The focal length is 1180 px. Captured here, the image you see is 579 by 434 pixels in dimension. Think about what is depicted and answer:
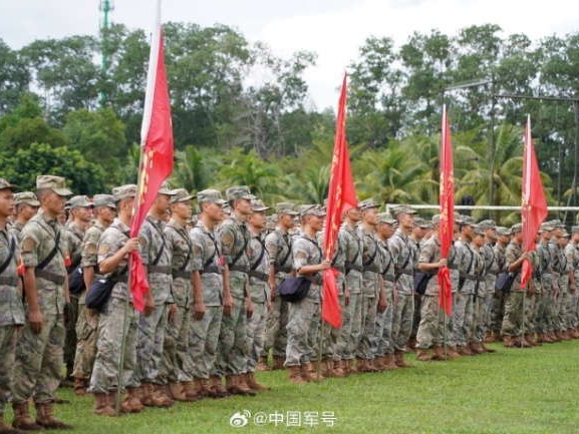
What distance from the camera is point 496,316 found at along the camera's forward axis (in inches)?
793

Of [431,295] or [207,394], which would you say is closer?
[207,394]

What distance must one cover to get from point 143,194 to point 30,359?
1.59 m

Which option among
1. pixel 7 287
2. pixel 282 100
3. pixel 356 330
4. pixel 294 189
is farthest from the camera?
pixel 282 100

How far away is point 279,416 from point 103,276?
1893 millimetres

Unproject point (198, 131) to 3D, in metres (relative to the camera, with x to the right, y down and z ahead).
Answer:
(-5.40, -5.05, 69.91)

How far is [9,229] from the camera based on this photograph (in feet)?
34.0

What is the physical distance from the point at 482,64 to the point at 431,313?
51.3 metres

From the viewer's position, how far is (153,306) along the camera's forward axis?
10.1m

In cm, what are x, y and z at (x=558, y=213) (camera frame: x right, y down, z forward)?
(1110, -12, 4884)

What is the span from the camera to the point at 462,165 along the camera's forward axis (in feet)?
178

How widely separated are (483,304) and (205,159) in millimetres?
33895

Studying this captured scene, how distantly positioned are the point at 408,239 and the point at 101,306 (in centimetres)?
669

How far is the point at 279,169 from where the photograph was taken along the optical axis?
50.2 m

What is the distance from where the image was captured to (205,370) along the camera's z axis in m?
11.3

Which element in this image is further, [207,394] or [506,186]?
[506,186]

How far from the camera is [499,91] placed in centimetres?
6500

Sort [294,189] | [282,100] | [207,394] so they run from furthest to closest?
1. [282,100]
2. [294,189]
3. [207,394]

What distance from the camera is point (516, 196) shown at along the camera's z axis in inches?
2035

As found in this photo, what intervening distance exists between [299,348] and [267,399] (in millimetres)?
1730

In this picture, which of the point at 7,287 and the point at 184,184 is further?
the point at 184,184

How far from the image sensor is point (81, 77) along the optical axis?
239 feet

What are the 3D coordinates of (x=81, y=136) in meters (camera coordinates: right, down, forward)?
(-10.27, -3.97, 58.35)
